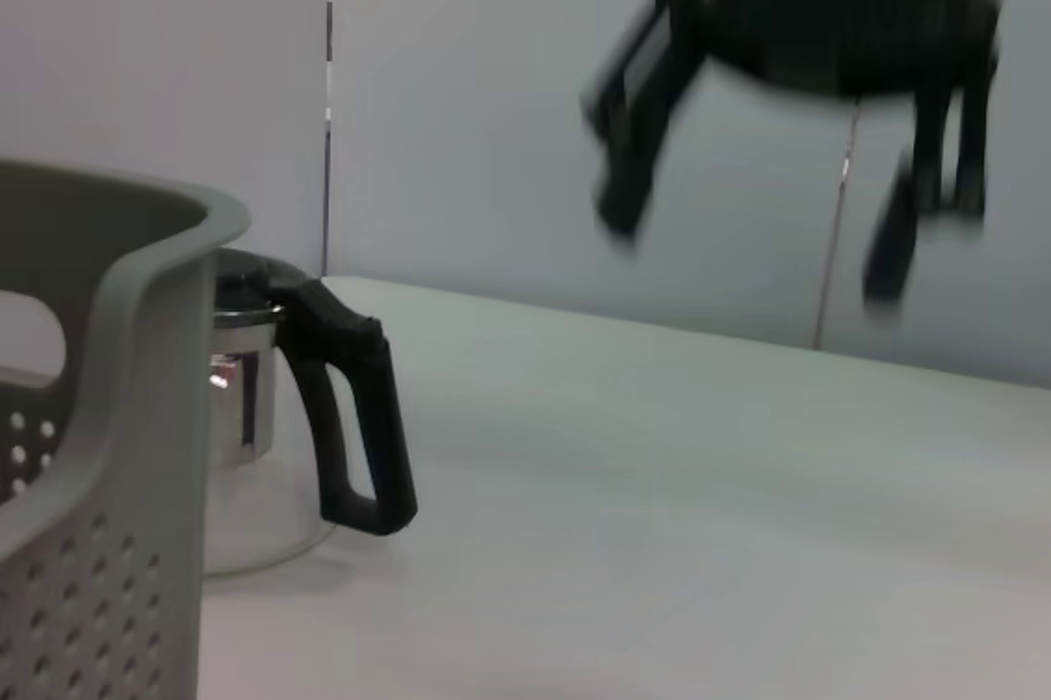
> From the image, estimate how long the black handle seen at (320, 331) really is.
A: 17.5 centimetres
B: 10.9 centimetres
B: 10.9 centimetres
